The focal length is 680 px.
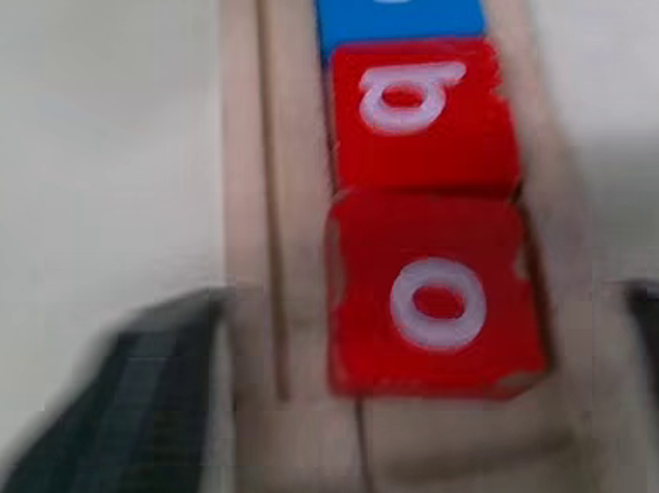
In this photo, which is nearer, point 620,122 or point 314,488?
point 314,488

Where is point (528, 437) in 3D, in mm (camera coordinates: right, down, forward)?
(30, 28, 98)

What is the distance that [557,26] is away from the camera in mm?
135

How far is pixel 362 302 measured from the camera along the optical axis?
0.328 ft

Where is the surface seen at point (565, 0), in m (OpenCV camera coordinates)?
(0.049, -0.051, 0.138)

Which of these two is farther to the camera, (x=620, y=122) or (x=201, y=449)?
(x=620, y=122)

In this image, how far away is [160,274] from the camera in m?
0.115

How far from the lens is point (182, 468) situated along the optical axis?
0.080 m

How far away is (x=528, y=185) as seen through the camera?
4.56 inches

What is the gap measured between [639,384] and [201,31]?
0.344 feet

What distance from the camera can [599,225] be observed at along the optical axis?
0.373 ft

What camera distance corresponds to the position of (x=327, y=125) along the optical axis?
0.124 metres

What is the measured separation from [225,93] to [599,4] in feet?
0.258

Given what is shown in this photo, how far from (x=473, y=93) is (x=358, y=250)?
0.038m

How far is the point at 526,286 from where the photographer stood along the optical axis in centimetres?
10.0

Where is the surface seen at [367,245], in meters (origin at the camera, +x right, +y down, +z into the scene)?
(0.006, 0.000, 0.104)

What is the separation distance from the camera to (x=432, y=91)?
0.120 meters

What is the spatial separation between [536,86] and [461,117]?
2.1cm

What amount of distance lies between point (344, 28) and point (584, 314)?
0.068 metres
